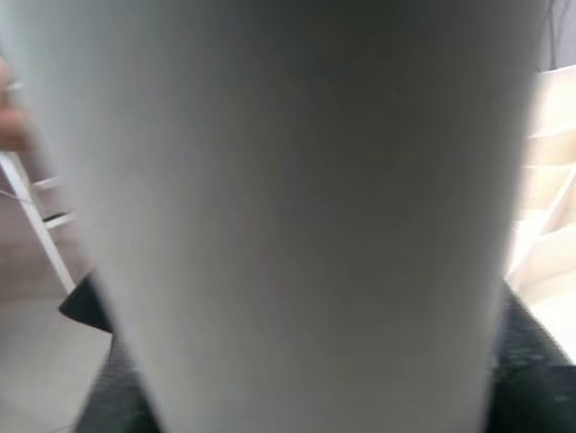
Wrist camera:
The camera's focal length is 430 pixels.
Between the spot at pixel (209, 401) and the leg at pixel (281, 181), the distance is 3.9 cm.
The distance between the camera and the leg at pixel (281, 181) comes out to 5.3 cm.
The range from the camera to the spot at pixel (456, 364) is 7.1 cm.
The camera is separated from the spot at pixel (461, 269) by 6.3 cm.
